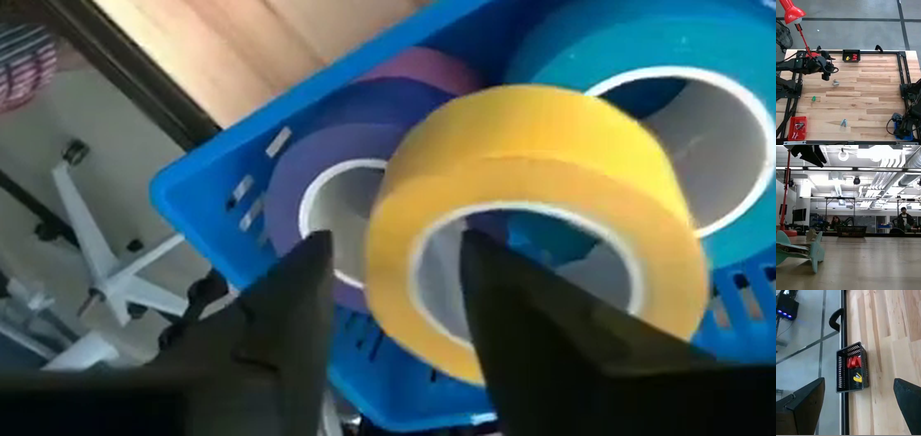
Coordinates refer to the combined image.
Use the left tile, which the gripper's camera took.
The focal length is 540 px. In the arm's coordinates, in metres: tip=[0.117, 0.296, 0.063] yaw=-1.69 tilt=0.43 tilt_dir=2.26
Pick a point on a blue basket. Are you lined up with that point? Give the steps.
Blue basket: at (245, 175)
Spot straight below the gripper: (405, 248)
Offset right in the picture ≈ -0.058 m
Offset up in the picture ≈ -0.026 m (measured parallel to the ground, though from here the point appears above the landing spot)
Picture right, in the arm's axes = (cos(yaw), sin(yaw)) = (cos(-1.69), sin(-1.69)) = (-0.119, -0.993)
Picture up, in the arm's axes = (-sin(yaw), cos(yaw)) = (0.993, -0.119)
Move = offset right × picture right + offset up × picture up = -0.058 × (-0.119, -0.993) + (-0.026) × (0.993, -0.119) = (-0.019, 0.061) m
Target = tip + move = (0.117, 0.296) + (-0.019, 0.061) = (0.098, 0.357) m
Length of the move = √((-0.019)² + 0.061²) = 0.064 m
Lined up (within 0.02 m)? 0.064 ≥ 0.02, so no
